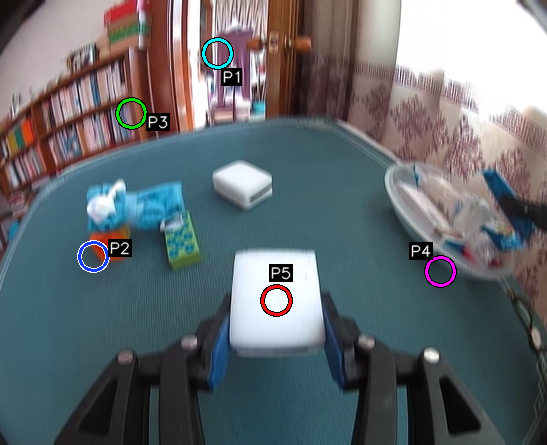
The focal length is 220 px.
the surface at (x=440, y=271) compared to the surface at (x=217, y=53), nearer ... the surface at (x=440, y=271)
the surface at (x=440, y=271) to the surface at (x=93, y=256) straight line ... 387 mm
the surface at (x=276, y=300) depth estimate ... 100 mm
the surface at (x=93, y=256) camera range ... 193 mm
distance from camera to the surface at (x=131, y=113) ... 879 mm
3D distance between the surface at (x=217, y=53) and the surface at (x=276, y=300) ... 2697 mm
